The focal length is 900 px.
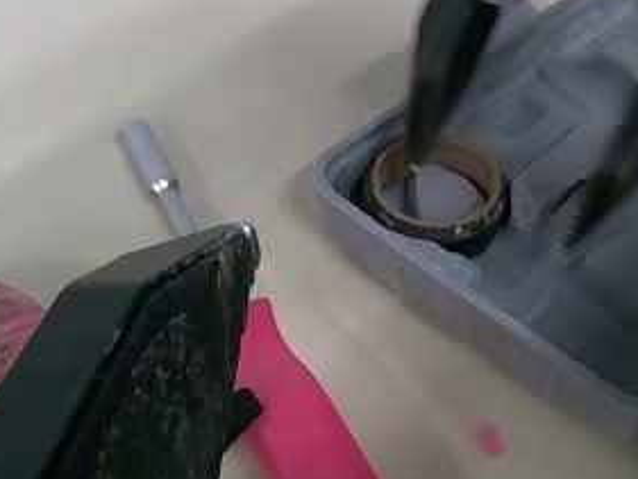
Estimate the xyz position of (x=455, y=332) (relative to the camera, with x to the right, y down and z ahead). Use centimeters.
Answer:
(3.4, 2.3, 22.4)

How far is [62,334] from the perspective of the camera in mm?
74

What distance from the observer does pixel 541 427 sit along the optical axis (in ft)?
0.677

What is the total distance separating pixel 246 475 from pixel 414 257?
66 millimetres

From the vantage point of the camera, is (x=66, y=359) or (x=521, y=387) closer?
(x=66, y=359)

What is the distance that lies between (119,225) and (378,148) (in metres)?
0.072

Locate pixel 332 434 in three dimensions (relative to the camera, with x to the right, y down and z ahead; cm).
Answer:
(0.4, 4.1, 19.7)

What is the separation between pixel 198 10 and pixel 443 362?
0.528ft

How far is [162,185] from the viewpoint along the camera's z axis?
25.3 cm

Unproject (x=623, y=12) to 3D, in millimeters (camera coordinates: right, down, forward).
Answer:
(112, -83, 313)

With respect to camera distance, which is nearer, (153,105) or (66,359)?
(66,359)

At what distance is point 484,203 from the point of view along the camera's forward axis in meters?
0.240

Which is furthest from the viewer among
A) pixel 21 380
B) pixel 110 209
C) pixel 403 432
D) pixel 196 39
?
pixel 196 39

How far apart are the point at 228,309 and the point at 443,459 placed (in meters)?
0.116

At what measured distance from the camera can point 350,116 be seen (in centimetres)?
27.4

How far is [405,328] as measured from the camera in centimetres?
22.5

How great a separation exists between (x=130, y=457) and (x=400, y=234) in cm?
16.5

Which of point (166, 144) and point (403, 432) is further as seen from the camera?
point (166, 144)

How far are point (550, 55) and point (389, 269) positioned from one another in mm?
110

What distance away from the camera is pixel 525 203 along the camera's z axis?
24.5 centimetres

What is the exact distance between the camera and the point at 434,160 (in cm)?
25.2

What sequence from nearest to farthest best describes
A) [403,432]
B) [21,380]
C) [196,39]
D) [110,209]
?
1. [21,380]
2. [403,432]
3. [110,209]
4. [196,39]

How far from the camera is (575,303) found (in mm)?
222
